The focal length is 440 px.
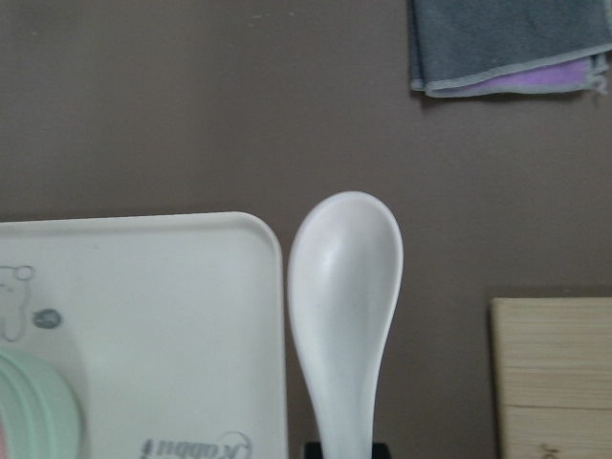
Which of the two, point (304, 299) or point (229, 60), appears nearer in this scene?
point (304, 299)

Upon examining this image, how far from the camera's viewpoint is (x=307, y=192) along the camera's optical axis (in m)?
0.324

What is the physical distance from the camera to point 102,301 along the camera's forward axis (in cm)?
35.0

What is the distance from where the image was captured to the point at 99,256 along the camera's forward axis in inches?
13.93

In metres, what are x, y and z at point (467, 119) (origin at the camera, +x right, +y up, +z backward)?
(0.110, 0.075, -0.305)

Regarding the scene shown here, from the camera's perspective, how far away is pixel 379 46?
1.060 ft

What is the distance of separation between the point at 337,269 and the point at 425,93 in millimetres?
180

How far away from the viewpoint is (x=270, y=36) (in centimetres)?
34.2

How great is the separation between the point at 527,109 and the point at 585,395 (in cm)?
18.3

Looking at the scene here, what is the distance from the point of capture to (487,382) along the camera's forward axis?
28.5cm

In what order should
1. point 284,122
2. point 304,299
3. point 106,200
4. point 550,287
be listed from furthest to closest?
point 106,200 > point 284,122 > point 550,287 > point 304,299

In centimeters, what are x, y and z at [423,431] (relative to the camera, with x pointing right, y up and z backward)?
(7.6, -13.4, -29.0)

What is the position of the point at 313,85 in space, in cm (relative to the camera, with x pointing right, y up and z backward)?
(0.4, 10.7, -33.1)

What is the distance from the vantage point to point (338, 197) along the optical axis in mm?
216

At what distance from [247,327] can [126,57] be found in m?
0.244

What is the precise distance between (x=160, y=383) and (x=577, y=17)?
0.387 metres

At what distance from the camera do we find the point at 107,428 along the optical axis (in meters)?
0.338

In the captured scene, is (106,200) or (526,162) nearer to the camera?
(526,162)

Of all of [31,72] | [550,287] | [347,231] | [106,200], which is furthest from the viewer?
[31,72]

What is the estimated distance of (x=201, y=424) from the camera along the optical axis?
323mm

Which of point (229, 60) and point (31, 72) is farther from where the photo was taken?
point (31, 72)

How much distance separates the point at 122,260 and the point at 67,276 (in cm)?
5.2
